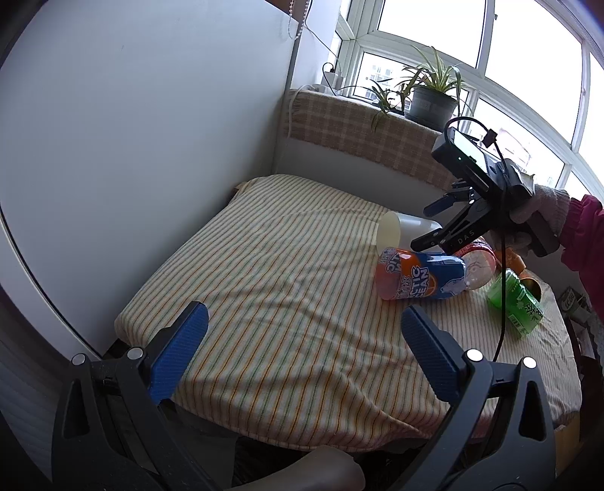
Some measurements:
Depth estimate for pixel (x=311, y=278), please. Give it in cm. Around 28.4cm.
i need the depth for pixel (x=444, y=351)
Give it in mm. That's 66mm.
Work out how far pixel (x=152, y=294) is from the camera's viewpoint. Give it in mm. The depth is 220mm.
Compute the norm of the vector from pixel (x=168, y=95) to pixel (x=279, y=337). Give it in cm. About 32.8cm.
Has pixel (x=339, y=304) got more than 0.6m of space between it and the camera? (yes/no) No
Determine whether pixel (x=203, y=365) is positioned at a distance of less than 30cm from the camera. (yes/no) Yes
